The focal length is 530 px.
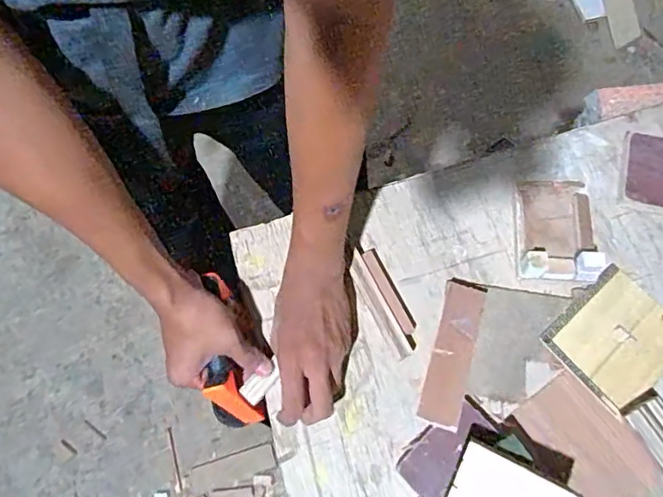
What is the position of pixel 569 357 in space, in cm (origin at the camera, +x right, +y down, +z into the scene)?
(23.2, 10.5, 51.3)

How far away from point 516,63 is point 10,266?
1.563 m

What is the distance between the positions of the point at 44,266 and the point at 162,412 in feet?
1.611

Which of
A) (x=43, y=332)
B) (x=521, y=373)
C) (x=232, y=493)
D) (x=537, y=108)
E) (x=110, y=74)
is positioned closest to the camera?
(x=110, y=74)

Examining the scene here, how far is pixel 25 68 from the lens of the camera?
1.112ft

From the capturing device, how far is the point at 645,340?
521 millimetres

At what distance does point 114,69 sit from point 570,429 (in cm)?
50.4

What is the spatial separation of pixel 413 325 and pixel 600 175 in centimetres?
28.3

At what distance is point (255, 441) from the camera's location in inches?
47.64

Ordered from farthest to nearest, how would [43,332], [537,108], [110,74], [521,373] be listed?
[537,108] > [43,332] > [521,373] > [110,74]

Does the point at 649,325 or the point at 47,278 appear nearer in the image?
the point at 649,325

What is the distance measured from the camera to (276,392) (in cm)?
53.7

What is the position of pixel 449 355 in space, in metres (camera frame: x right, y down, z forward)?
(0.114, 0.102, 0.509)

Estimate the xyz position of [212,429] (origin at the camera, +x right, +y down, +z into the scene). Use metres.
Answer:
(-0.265, 0.402, 1.221)

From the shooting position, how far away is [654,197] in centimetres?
56.5

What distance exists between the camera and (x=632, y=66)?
151.8 cm

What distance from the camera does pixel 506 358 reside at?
52.3cm

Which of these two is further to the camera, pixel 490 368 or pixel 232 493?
pixel 232 493

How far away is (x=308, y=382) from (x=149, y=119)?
10.53 inches

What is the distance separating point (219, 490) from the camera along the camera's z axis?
117.3 cm

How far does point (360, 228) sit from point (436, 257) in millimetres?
90

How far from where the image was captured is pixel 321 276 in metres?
0.497

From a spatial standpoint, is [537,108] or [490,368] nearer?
[490,368]
